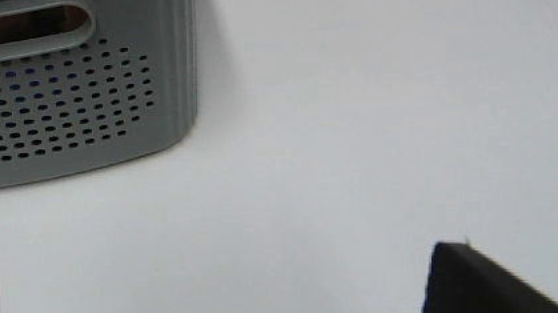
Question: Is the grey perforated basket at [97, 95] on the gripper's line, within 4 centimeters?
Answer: no

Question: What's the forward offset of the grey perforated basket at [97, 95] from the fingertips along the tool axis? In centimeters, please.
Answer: approx. 26.0 centimeters

